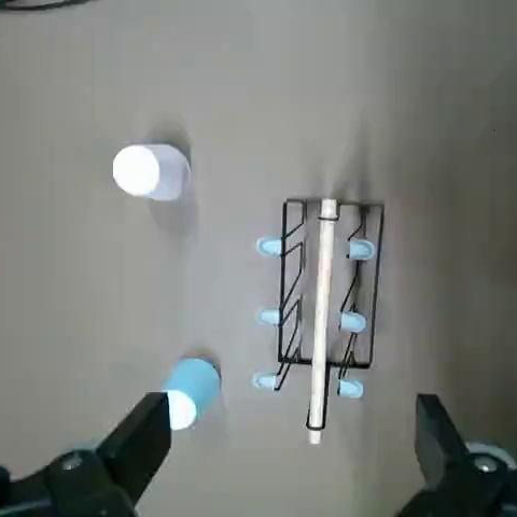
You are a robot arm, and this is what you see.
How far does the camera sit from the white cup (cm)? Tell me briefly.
Maybe 48.4 cm.

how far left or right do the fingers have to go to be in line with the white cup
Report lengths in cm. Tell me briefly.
Approximately 18.7 cm to the left.

